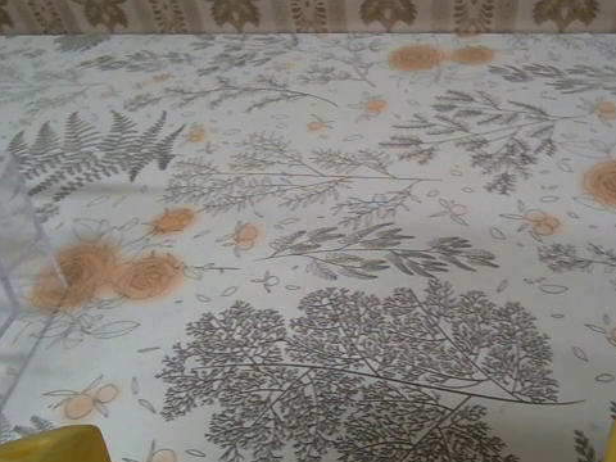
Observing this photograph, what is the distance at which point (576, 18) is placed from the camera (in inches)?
14.67

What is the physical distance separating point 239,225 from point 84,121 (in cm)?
18.0

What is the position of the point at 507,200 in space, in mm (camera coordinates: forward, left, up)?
(247, -101, 15)

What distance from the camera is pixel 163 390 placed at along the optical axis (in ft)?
0.665

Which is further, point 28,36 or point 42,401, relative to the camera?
point 28,36

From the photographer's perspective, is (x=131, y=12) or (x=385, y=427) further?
(x=131, y=12)

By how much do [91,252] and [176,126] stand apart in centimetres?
11.5

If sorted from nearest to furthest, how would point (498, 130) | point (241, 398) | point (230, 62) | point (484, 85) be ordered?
point (241, 398) → point (498, 130) → point (484, 85) → point (230, 62)

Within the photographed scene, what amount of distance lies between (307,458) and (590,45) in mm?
336

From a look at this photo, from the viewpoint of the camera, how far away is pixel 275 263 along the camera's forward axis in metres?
0.243

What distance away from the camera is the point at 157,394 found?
20.2 centimetres

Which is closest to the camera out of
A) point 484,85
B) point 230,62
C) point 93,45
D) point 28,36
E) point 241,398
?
point 241,398

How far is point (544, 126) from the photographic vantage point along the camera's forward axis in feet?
0.935

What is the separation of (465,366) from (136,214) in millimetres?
194

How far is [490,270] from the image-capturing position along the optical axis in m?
0.217

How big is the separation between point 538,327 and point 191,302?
152 mm

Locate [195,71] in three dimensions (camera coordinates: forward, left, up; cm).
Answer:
(40.3, 8.6, 12.3)

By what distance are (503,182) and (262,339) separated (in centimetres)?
14.8

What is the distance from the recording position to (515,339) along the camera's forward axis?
0.626 feet

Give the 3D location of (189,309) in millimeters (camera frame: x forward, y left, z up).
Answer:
(231, 53, -36)

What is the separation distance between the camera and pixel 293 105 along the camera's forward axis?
34.3 cm

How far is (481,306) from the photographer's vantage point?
205 millimetres

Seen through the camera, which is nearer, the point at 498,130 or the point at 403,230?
the point at 403,230
